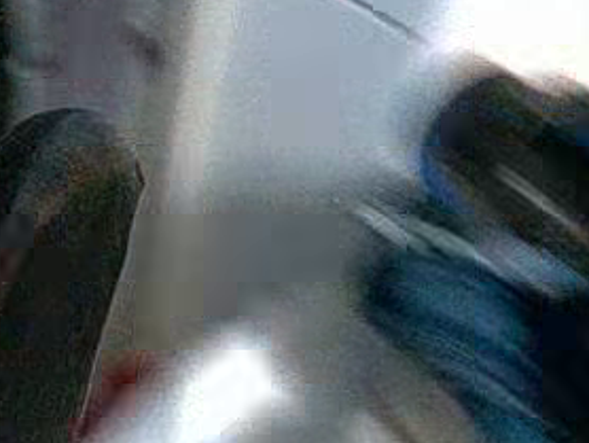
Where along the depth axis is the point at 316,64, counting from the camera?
Around 0.401 metres.
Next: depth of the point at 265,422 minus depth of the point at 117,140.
Looks like 0.197 metres.
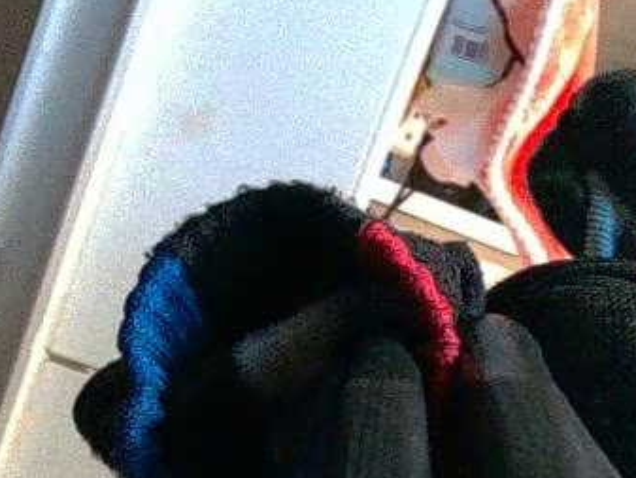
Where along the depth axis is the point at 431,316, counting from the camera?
Around 0.087 metres.
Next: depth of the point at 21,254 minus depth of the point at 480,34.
Looks like -0.146 metres.
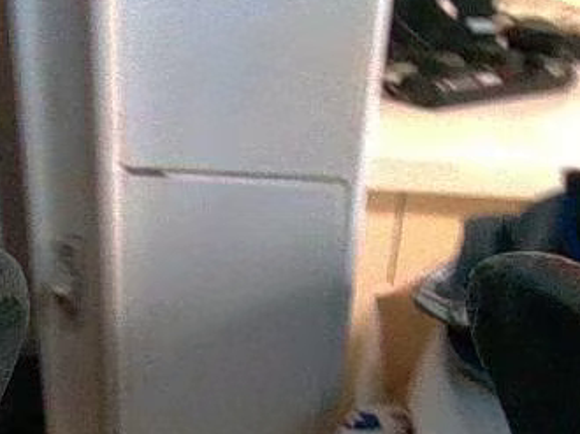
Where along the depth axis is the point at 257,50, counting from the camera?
Around 0.348 metres.
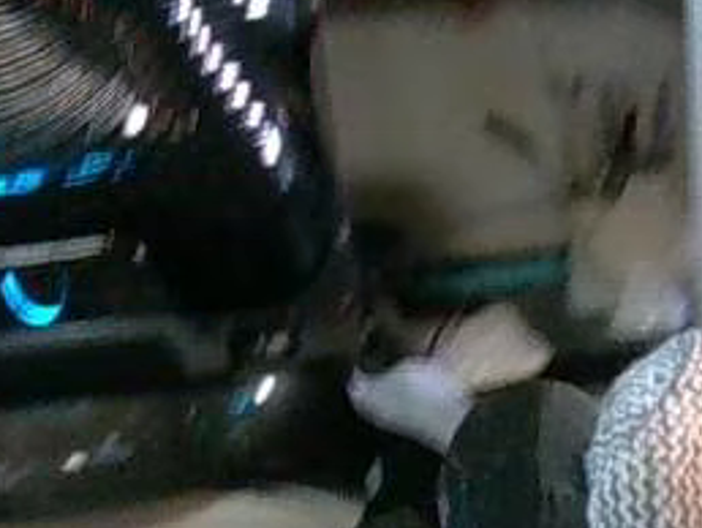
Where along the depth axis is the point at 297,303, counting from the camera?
Around 0.793 metres.
